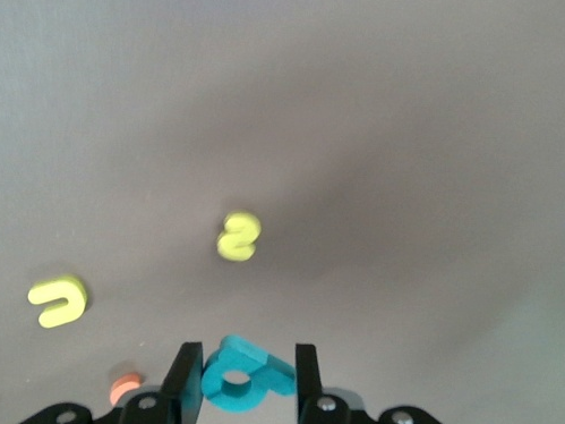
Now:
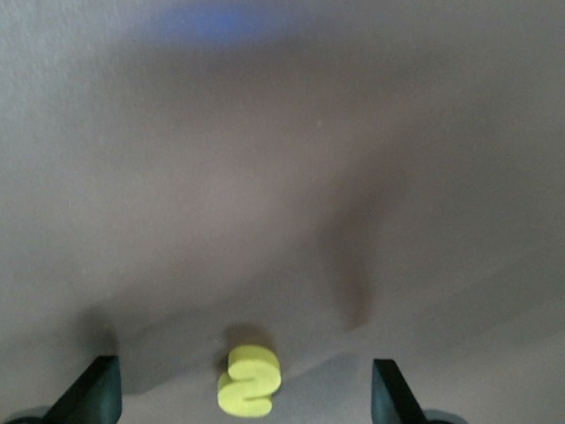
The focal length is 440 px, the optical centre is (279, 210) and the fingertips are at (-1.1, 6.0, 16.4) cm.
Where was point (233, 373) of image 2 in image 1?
[227, 226]
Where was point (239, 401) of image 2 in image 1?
[231, 248]
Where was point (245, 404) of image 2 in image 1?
[235, 250]
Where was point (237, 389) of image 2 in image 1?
[229, 239]
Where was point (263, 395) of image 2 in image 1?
[246, 243]
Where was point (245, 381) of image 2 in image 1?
[234, 233]
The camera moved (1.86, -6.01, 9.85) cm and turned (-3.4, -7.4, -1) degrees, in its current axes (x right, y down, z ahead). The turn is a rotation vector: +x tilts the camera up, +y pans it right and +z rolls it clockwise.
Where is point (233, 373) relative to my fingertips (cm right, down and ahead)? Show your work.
Same point in image 1: (227, 226)
Lens distortion: small
With the camera's turn undone = (227, 226) rotated by (3.4, 7.4, 1) degrees = (284, 199)
Shift in y = 199 - 373 = -174 px
Pixels from centre = 199 - 210 = -11 px
Depth = (focal length * move down - pixels from centre * move ahead) / shift = (440 * (-6.01) - (-11) * 9.85) / (-174) = (-2644.4 - (-108.35)) / (-174) = -2536.05 / (-174) = 14.6 cm
Right of the camera = (x - centre x) * depth / focal length = (233 - 279) * 14.6 / 440 = -1.5 cm
Down from the camera = (y - centre y) * depth / focal length = (373 - 210) * 14.6 / 440 = 5.4 cm
From the fingertips = (right, down, depth) - fingertips = (-1.5, 5.4, 14.6) - (-1.1, 6.0, 16.4) = (-0.4, -0.6, -1.8) cm
Between the fingers? yes
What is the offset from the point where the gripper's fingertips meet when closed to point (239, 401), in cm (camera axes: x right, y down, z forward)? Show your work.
Same point in image 1: (231, 248)
Lens distortion: small
With the camera's turn undone = (231, 248) rotated by (3.4, 7.4, 1) degrees = (288, 221)
Shift in y = 221 - 401 = -180 px
Pixels from centre = 221 - 210 = 11 px
Depth = (focal length * move down - pixels from centre * move ahead) / shift = (440 * (-6.01) - 11 * 9.85) / (-180) = (-2644.4 - 108.35) / (-180) = -2752.75 / (-180) = 15.3 cm
Right of the camera = (x - centre x) * depth / focal length = (239 - 279) * 15.3 / 440 = -1.4 cm
Down from the camera = (y - centre y) * depth / focal length = (401 - 210) * 15.3 / 440 = 6.6 cm
From the fingertips = (right, down, depth) - fingertips = (-1.4, 6.6, 15.3) - (-1.1, 6.0, 16.4) = (-0.3, 0.6, -1.1) cm
Between the fingers? yes
